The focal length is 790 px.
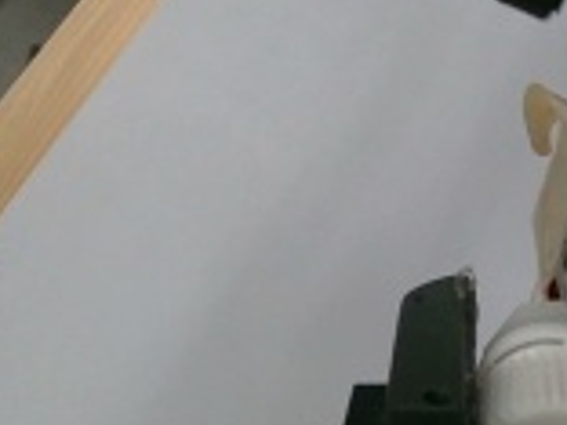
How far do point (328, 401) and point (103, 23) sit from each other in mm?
323

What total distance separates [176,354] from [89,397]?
0.138 ft

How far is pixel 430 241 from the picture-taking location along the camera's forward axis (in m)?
0.335

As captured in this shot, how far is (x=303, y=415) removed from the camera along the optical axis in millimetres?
313

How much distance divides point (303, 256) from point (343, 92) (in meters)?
0.094

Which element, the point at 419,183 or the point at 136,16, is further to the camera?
the point at 136,16

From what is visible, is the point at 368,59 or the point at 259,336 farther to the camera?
the point at 368,59

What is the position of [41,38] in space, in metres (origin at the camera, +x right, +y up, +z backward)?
(-0.433, 0.317, -1.633)

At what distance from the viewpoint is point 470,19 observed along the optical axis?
1.304 ft

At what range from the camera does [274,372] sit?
330mm

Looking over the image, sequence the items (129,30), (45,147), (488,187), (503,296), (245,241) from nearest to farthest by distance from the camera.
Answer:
(503,296) → (488,187) → (245,241) → (45,147) → (129,30)

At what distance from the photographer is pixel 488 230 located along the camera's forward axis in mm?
326

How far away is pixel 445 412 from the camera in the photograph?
0.076 metres

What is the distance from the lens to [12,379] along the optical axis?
38.2cm

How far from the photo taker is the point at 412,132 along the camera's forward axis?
0.372m

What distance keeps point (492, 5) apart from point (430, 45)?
3.8 cm

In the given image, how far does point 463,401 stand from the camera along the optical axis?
7.7cm

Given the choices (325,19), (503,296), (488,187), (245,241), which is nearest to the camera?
(503,296)

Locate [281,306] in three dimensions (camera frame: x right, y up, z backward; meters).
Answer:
(0.000, -0.041, -0.346)

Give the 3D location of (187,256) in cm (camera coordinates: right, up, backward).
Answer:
(-4.3, -2.1, -38.3)

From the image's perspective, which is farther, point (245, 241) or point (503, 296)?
point (245, 241)

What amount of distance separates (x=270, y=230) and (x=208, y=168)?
55 mm

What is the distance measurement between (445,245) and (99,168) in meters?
0.195
